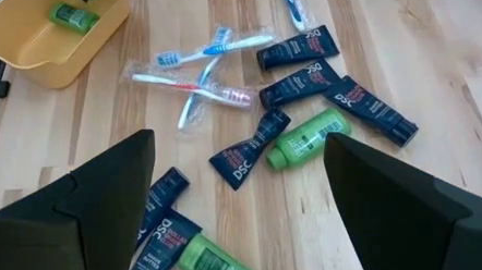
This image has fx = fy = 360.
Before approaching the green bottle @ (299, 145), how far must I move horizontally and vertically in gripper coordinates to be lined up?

8.9 centimeters right, then 14.0 centimeters down.

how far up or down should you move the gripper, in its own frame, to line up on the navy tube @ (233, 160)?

16.2 centimeters down.

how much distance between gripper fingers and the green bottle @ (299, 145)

Roughly 29.3 centimeters.

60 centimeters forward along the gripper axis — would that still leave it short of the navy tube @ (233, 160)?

Nope.

